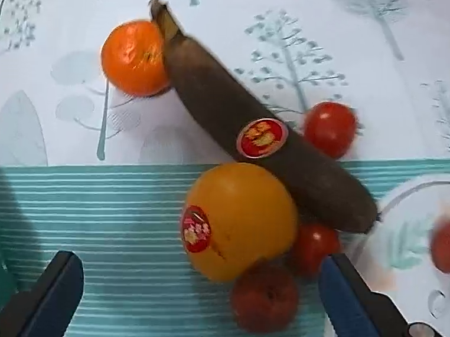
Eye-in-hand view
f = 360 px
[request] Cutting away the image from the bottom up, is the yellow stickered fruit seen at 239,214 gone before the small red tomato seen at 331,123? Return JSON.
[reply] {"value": "yes"}
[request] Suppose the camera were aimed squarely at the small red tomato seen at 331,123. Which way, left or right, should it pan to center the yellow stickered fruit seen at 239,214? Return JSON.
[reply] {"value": "left"}
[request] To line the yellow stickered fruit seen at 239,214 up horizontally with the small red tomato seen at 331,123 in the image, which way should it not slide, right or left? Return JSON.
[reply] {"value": "left"}
